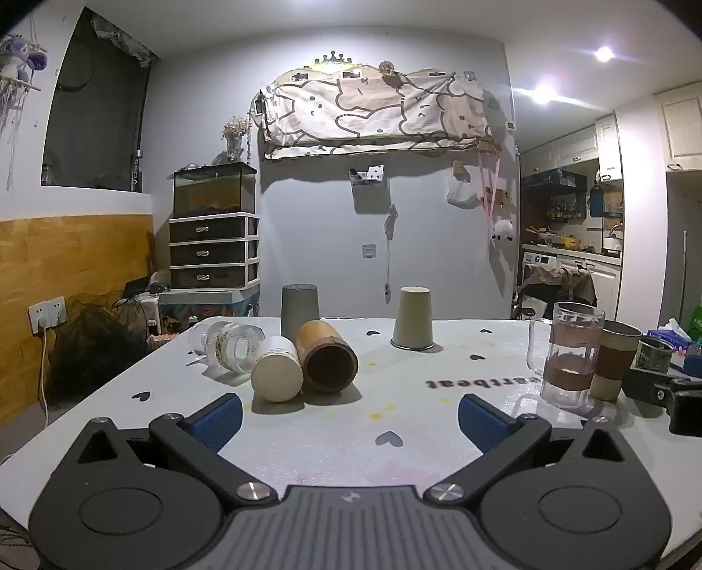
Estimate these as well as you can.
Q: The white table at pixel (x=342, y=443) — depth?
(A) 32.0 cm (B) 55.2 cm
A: (A)
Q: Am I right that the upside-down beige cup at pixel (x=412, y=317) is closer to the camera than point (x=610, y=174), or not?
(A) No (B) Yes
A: (B)
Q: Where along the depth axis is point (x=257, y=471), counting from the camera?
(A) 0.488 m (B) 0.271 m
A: (B)
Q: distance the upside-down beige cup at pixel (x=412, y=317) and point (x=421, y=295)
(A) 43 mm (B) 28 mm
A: (A)
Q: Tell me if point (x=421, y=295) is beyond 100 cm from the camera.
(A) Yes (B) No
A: (B)
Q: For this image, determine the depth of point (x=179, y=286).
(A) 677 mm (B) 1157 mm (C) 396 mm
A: (B)
